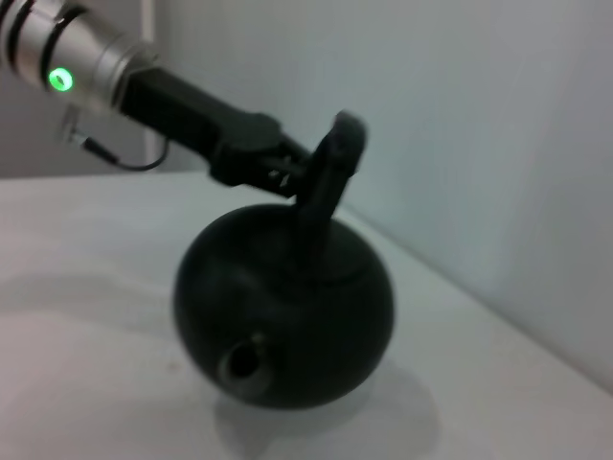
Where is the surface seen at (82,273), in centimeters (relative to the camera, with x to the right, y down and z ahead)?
(-21.1, 3.9, 53.5)

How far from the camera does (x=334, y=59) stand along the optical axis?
2.368 feet

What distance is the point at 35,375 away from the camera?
1.304 feet

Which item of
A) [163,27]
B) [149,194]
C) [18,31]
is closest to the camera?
[18,31]

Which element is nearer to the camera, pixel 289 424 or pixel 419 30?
pixel 289 424

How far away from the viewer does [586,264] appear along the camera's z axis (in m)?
0.453

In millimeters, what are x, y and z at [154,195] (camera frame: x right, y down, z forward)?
(-200, -45, 736)

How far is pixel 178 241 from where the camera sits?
0.614 meters

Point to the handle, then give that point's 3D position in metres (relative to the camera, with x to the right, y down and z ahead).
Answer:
(331, 172), at (0.010, -0.032, 0.317)

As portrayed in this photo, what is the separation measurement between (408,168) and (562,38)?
218 mm

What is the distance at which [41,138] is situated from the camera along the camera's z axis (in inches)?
45.54

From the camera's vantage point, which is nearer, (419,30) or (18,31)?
(18,31)

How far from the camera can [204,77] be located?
3.638 ft

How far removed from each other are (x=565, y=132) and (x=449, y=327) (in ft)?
0.596

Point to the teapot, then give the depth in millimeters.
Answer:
(284, 316), 308 millimeters

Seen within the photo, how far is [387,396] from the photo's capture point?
40.3 cm

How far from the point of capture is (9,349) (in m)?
0.422

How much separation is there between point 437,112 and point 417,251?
0.495ft

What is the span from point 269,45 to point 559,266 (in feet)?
1.853
